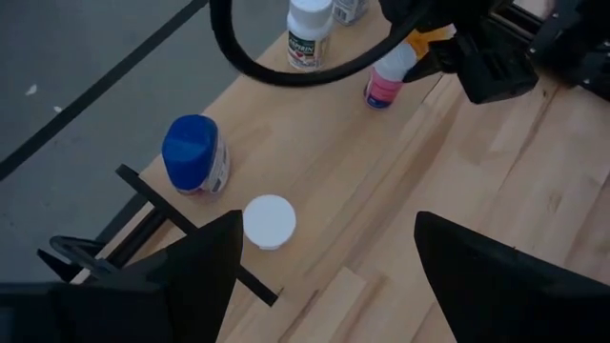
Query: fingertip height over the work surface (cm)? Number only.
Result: 36.5
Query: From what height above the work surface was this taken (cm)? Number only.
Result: 47.4
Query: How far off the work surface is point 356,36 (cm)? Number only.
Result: 14.9
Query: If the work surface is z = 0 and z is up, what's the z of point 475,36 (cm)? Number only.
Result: 29.3
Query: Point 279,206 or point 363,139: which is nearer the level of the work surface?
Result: point 363,139
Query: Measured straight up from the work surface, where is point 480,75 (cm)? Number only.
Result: 29.7
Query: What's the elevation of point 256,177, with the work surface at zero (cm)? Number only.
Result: 14.9
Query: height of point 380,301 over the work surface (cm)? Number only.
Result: 0.0
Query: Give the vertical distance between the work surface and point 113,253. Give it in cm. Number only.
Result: 2.0
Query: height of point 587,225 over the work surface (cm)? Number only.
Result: 0.0
